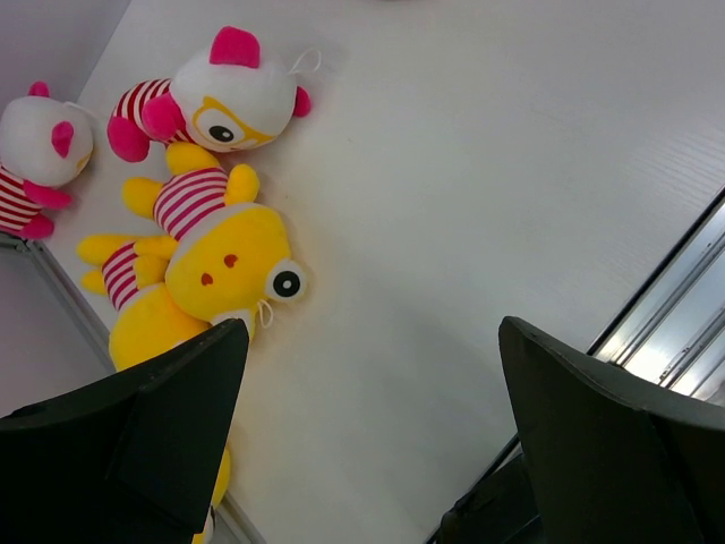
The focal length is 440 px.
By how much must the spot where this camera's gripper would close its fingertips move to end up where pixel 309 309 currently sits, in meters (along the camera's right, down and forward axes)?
(-0.057, 0.016, 0.274)

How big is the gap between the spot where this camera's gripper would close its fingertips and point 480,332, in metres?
0.23

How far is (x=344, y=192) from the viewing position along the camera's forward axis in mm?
422

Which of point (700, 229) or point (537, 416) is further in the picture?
point (700, 229)

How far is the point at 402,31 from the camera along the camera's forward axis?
41.5 centimetres

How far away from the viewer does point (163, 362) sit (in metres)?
0.10

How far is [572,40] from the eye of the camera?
13.79 inches

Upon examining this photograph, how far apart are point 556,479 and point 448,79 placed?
0.36m

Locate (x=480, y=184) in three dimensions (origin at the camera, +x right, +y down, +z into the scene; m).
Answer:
(0.094, -0.074, 0.369)

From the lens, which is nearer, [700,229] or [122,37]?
[700,229]

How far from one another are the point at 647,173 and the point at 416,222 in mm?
178

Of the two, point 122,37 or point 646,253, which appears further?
point 122,37

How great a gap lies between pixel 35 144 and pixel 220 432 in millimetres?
556

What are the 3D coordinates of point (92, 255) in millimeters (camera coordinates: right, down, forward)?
(-278, -17, 442)

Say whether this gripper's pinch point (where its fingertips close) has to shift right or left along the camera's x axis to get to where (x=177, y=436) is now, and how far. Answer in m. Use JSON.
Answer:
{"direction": "left", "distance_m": 0.044}

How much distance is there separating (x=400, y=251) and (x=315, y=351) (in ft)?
0.41

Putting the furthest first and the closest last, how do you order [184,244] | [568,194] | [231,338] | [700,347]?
[184,244] → [568,194] → [700,347] → [231,338]

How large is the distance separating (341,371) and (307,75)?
0.30m

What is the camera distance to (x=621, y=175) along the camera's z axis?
0.33m

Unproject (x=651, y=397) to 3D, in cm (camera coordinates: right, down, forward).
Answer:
(5.2, 2.3, 8.0)

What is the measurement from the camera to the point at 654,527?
7.0 cm

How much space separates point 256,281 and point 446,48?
267 mm

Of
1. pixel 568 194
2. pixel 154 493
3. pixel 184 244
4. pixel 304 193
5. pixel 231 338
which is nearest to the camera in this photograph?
pixel 154 493

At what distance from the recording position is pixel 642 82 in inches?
12.83

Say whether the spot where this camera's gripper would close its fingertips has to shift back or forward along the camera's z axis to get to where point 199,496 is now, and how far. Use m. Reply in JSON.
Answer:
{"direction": "back", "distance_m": 0.039}

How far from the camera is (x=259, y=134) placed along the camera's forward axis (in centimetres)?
40.4

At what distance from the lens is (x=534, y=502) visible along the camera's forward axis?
0.21m
